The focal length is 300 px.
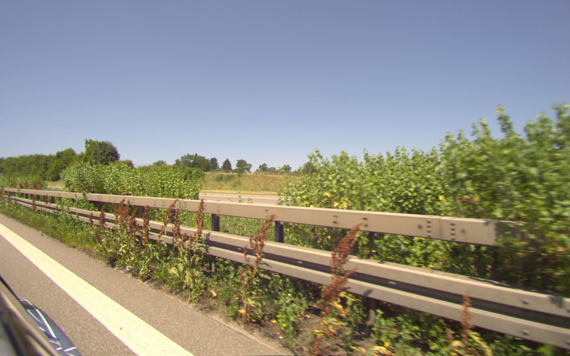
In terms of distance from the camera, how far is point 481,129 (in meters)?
2.26

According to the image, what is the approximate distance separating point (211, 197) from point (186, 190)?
0.94 meters

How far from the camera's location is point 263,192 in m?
34.5

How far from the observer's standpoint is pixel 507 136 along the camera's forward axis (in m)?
2.44

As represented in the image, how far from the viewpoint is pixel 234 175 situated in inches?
1720

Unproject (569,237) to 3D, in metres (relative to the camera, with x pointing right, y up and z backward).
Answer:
(1.86, -0.38, -1.91)

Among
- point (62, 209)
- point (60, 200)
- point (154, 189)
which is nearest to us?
point (154, 189)

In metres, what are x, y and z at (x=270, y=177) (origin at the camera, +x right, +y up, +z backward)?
(-1.38, -0.07, -38.50)

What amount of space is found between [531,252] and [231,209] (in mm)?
6270

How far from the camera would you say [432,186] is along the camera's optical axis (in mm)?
24497

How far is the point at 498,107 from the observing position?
2.25 metres

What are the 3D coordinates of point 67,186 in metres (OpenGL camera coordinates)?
(-6.99, -0.29, -9.73)

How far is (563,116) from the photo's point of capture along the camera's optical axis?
6.27 feet

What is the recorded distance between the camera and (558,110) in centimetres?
191

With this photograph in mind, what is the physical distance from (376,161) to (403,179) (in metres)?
0.60

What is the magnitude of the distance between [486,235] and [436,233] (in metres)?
0.34

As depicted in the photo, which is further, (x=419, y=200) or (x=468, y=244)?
(x=419, y=200)

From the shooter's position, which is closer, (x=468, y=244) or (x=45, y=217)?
(x=468, y=244)

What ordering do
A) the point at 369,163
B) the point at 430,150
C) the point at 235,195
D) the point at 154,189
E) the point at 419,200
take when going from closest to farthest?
the point at 430,150 → the point at 369,163 → the point at 235,195 → the point at 154,189 → the point at 419,200

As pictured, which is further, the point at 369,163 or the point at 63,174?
the point at 63,174

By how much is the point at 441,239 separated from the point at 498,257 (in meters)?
0.44

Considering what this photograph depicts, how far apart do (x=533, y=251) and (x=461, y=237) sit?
0.43m

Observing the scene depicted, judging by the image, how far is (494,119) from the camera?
249cm
